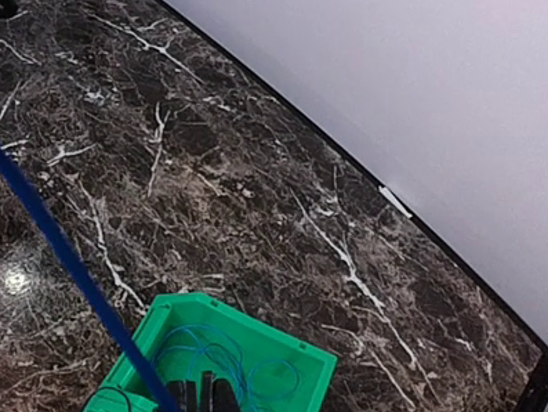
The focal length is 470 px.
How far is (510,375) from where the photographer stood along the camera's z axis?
0.551 m

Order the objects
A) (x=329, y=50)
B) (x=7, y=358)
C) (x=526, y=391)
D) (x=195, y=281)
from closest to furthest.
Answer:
(x=7, y=358), (x=195, y=281), (x=526, y=391), (x=329, y=50)

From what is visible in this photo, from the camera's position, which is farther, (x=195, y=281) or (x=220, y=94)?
(x=220, y=94)

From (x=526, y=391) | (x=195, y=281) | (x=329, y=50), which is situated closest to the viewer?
(x=195, y=281)

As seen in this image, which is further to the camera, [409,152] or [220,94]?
[220,94]

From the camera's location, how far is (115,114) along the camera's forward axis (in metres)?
0.622

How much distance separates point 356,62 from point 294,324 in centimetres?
36.5

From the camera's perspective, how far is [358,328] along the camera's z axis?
1.755ft

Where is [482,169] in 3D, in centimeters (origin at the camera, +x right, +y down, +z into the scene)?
(27.7, -4.2, 58.7)

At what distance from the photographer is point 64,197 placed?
521 mm

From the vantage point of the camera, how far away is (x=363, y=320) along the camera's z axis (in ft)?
1.779

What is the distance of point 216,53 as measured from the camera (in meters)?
0.769

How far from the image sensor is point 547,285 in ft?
1.923

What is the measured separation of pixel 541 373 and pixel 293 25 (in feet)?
2.062

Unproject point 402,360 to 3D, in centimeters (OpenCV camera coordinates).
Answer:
(15.3, 17.9, 52.5)

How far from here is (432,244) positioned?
64.6cm

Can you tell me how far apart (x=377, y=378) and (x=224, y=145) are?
1.184 ft

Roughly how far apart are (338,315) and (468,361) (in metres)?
0.186

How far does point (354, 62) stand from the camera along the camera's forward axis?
648mm

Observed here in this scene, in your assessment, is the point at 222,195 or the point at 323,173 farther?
the point at 323,173

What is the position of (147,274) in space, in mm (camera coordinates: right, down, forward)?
(-136, 76, 498)

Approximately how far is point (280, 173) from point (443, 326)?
0.975 feet

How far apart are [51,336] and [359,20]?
543 millimetres
